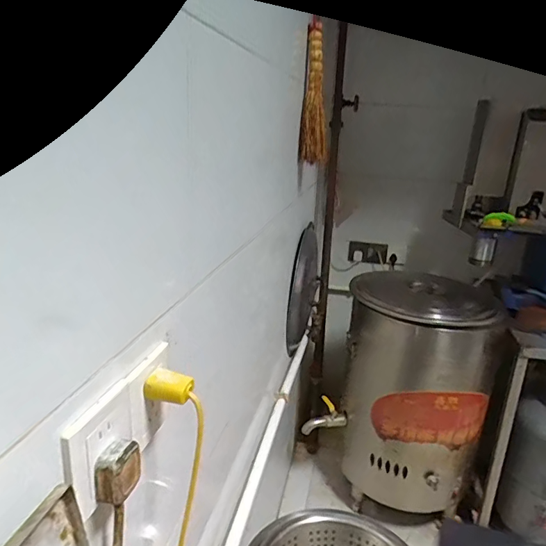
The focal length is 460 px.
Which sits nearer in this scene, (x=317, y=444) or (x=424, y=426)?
(x=424, y=426)

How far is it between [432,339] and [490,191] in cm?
63.2

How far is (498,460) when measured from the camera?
1550 millimetres

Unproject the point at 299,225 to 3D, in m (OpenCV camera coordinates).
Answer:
(0.084, -0.150, 1.457)

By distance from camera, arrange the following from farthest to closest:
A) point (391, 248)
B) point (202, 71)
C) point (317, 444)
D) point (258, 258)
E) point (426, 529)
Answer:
point (391, 248)
point (317, 444)
point (426, 529)
point (258, 258)
point (202, 71)

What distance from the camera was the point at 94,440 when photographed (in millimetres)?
371

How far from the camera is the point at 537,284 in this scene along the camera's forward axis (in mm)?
1816

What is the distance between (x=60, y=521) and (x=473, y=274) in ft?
6.796

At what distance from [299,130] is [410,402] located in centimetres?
88.0

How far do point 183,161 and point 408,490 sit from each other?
1.282m

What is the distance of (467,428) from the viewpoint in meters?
1.468

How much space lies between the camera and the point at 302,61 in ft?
3.921

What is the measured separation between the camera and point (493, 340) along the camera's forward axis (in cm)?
138.4

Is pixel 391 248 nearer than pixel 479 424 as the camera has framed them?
No

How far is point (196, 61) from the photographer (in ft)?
2.983

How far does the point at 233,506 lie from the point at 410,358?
2.457 ft

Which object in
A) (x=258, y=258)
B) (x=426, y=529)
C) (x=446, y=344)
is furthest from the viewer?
(x=426, y=529)

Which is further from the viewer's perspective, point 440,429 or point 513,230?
point 513,230

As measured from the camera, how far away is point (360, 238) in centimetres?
222.9

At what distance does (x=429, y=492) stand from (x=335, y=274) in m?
1.018

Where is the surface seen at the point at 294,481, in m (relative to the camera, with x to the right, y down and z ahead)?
(0.082, 0.812, 1.800)

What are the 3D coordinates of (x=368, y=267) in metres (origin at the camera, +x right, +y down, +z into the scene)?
(0.448, -0.024, 2.168)

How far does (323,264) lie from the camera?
5.871 ft
